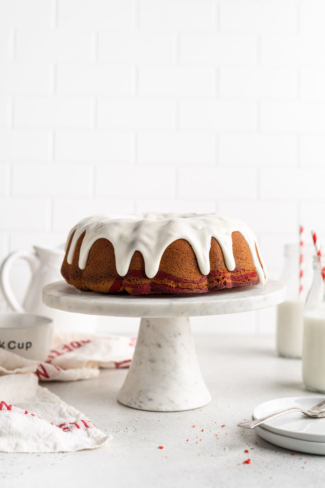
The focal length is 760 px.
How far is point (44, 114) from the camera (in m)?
1.472
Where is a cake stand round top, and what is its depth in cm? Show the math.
Location: (163, 303)
Opposite edges: (43, 301), (284, 297)
Apparent span = √((284 - 43)² + (301 - 297)²) = 241 px
Physical span ≈ 27.5 cm
Distance = focal length × physical span / apparent span = 760 × 27.5 / 241 = 86.7 cm
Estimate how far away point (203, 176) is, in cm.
149.2
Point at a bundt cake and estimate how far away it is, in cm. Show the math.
Location: (162, 254)
Opposite edges: (65, 254), (259, 254)
Apparent span = 259 - 65 = 194 px
Physical span ≈ 23.1 cm
Distance = focal length × physical span / apparent span = 760 × 23.1 / 194 = 90.5 cm
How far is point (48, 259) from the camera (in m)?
1.218
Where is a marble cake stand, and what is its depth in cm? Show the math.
Location: (163, 336)
Opposite edges: (45, 303), (282, 299)
Apparent span = √((282 - 45)² + (303 - 299)²) = 237 px
Physical span ≈ 29.6 cm
Distance = focal length × physical span / apparent span = 760 × 29.6 / 237 = 94.9 cm
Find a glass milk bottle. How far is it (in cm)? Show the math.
Location: (293, 302)
Opposite edges: (287, 357), (298, 244)
Apparent span = √((298 - 287)² + (357 - 244)²) = 114 px
Physical span ≈ 18.1 cm
Distance = focal length × physical span / apparent span = 760 × 18.1 / 114 = 120.7 cm
